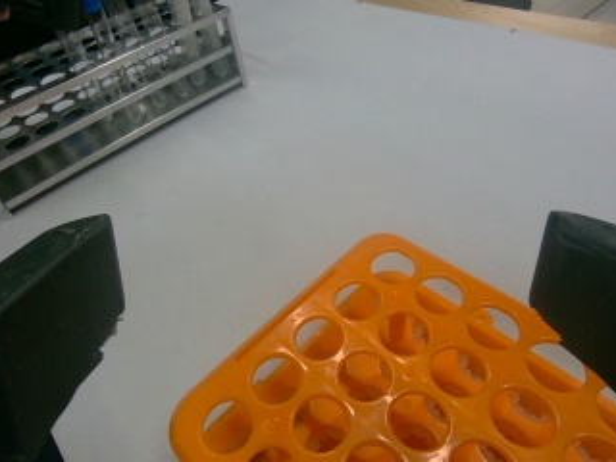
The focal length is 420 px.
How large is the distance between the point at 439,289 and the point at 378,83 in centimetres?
26.1

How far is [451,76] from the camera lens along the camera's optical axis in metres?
0.376

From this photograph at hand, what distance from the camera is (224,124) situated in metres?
0.365

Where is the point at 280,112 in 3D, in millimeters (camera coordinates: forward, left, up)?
(367, 25, 104)

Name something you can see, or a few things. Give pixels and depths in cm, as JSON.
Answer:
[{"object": "metal rack", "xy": [83, 99], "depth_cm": 32.8}]

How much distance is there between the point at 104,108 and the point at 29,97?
5.2 centimetres

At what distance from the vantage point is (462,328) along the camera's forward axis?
0.154 meters

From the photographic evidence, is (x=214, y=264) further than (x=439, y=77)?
No

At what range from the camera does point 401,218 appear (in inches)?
10.39

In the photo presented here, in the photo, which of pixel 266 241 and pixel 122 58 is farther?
pixel 122 58

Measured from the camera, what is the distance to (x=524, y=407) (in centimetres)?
13.7

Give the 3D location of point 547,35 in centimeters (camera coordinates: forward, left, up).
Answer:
(44.5, -25.2, 20.6)

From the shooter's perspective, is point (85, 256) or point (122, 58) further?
point (122, 58)

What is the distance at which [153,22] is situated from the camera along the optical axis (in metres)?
0.353

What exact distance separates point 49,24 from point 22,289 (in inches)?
11.82

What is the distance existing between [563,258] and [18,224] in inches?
13.73

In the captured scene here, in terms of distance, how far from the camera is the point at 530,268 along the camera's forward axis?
22.7 cm

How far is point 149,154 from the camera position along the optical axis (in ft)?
1.137
